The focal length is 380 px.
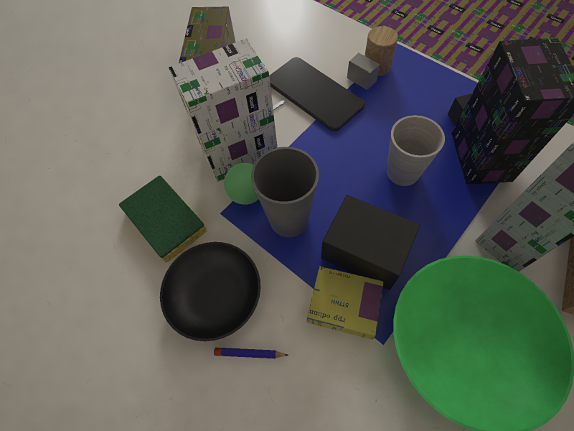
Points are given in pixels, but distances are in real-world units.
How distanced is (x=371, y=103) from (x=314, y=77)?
0.341ft

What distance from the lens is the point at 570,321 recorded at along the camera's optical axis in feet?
1.48

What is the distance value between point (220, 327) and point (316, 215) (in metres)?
0.20

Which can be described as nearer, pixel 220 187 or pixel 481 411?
pixel 481 411

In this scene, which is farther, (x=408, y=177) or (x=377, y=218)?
(x=408, y=177)

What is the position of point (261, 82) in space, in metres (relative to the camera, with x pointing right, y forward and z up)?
(-0.030, 0.442, 0.154)

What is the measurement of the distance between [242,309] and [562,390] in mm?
346

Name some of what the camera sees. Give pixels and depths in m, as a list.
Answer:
- bowl (210, 291): 0.484 m
- block (363, 71): 0.603 m
- box (228, 105): 0.447 m

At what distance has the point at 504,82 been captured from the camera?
16.84 inches

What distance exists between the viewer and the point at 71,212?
0.55m

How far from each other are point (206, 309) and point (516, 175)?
450mm

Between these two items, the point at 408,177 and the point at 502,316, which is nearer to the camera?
the point at 502,316

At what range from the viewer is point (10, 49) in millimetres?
719

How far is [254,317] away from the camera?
47.0cm

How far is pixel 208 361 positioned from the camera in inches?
17.70

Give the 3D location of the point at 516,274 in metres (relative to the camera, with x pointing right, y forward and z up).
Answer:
(0.263, 0.436, -0.067)

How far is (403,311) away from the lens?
0.44m

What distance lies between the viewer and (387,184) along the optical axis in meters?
0.55
